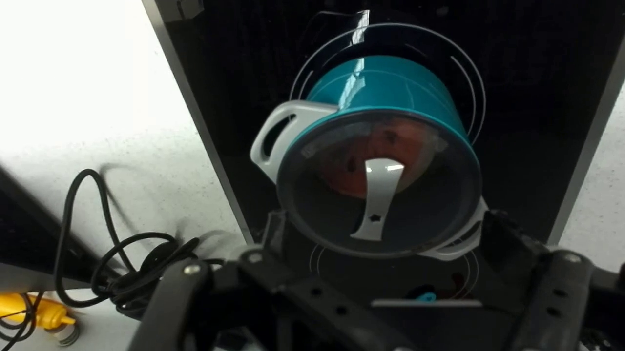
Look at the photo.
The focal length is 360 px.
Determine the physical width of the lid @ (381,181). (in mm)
110 mm

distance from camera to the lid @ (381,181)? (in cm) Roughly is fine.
18 cm

